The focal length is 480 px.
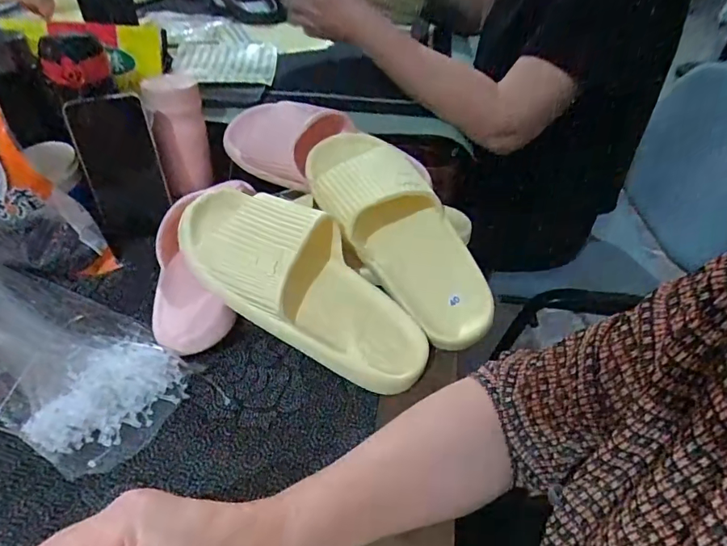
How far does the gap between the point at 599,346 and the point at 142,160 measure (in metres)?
0.51

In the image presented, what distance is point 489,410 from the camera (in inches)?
13.35

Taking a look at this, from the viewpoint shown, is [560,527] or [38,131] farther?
[38,131]

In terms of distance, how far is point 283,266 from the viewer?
40.7cm

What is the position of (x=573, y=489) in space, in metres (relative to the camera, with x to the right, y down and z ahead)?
(0.126, 0.131, 0.287)

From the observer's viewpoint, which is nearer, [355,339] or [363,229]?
[355,339]

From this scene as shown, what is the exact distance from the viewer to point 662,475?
0.23 metres

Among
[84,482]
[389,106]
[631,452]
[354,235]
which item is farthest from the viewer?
[389,106]

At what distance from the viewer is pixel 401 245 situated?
20.91 inches

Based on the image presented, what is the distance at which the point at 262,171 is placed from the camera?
57.6 centimetres

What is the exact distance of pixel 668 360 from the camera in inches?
9.03

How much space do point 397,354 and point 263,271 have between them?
0.458 feet

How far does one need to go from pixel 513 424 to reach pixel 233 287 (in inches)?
9.93

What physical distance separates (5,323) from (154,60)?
35.4cm

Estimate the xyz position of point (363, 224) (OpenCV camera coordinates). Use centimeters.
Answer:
(0.0, -4.8, 46.4)

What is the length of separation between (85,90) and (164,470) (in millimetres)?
391

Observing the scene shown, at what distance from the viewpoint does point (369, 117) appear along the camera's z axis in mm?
609

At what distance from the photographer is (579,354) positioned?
300 millimetres

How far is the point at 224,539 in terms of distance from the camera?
21.8 centimetres

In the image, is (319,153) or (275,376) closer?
(275,376)

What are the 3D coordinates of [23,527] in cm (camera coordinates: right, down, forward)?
(-23.6, 17.6, 33.1)

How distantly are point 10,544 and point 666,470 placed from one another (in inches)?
15.93

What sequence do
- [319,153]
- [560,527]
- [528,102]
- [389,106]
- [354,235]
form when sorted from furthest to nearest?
[528,102] → [389,106] → [319,153] → [354,235] → [560,527]
